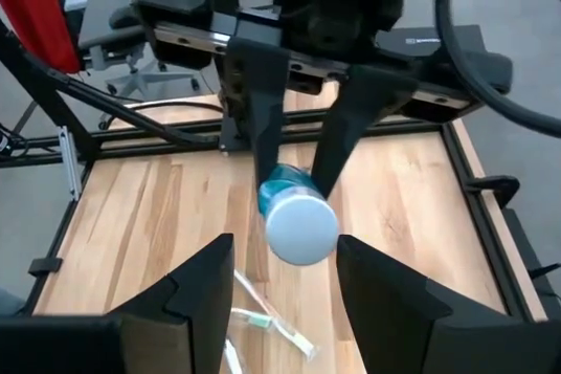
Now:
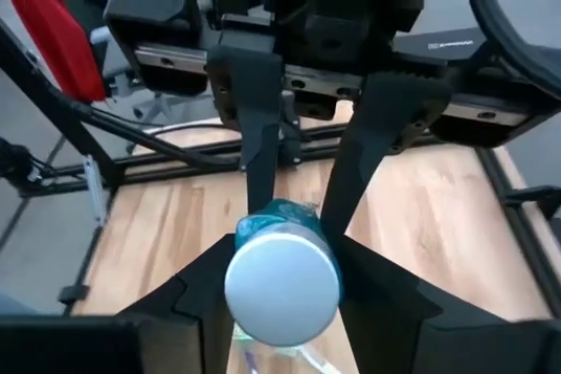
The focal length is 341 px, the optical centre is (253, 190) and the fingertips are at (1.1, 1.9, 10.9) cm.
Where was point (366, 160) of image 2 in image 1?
[350, 135]
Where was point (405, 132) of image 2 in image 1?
[380, 113]
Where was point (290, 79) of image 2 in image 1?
[290, 63]
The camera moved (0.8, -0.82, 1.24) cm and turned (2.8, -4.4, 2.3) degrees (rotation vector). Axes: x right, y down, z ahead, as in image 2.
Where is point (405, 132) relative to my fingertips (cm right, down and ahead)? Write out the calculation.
In image 1: (380, 113)
Lens distortion: small
With the camera's turn undone = (380, 113) rotated by (-2.8, 4.4, -2.3) degrees = (406, 123)
Shift in y = 123 - 132 = -9 px, too small to triangulate
Estimated depth ~ 14.1 cm
Right of the camera = (x - centre x) * depth / focal length = (405 - 253) * 14.1 / 341 = 6.3 cm
Down from the camera = (y - centre y) * depth / focal length = (132 - 190) * 14.1 / 341 = -2.4 cm
From the fingertips = (right, down, depth) - fingertips = (6.3, -2.4, 14.1) - (1.1, 1.9, 10.9) = (5.2, -4.3, 3.2) cm
If I closed now, would that point be between the fingertips? no
